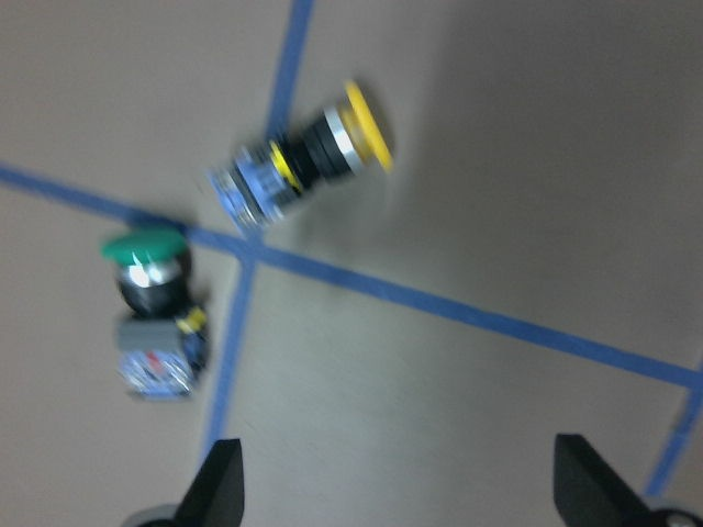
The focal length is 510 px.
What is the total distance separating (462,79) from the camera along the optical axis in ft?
0.77

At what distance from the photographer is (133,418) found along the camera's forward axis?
29.2 cm

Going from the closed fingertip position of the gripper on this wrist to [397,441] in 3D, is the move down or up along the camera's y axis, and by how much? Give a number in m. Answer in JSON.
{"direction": "down", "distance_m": 0.040}

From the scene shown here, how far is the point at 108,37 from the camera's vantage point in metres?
0.24

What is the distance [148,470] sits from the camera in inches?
11.78

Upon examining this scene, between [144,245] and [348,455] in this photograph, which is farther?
[348,455]

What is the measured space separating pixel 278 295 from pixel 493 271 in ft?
0.37

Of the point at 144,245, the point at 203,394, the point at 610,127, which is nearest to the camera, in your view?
the point at 610,127

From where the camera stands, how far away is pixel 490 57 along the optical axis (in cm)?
23.2

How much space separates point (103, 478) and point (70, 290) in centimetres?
11.7

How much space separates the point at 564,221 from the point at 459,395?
105 mm

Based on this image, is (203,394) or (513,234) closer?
(513,234)

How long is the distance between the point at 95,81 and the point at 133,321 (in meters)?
0.12

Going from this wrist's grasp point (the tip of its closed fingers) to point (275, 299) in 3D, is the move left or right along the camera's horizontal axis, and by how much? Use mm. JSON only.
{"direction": "left", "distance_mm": 54}

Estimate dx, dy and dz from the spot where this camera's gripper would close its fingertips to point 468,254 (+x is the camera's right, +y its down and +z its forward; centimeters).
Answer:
(4.4, -6.3, 9.4)

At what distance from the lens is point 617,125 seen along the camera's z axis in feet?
0.77

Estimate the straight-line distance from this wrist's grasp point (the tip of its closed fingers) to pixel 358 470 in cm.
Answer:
14.2

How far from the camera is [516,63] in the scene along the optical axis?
231 mm

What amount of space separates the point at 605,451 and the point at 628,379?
44mm

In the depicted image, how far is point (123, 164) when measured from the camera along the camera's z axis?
0.841ft

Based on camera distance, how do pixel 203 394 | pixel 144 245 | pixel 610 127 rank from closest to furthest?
pixel 610 127, pixel 144 245, pixel 203 394

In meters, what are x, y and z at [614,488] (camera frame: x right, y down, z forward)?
(0.058, 0.050, 0.114)

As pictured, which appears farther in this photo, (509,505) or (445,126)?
(509,505)

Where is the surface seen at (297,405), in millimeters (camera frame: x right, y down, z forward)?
(-32, 78, 284)

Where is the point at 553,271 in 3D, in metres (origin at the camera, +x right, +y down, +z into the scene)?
(0.099, 0.003, 0.253)

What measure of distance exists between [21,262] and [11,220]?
0.02 m

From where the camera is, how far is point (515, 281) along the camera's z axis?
25.5cm
